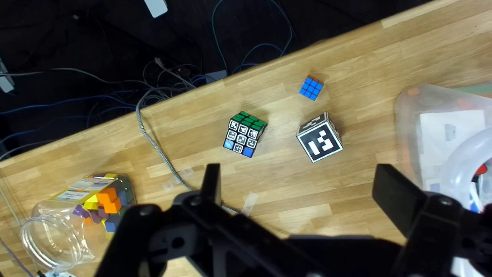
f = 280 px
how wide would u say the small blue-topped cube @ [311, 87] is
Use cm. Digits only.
3
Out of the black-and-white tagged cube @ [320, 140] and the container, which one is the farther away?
black-and-white tagged cube
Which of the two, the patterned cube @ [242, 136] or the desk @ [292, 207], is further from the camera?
desk
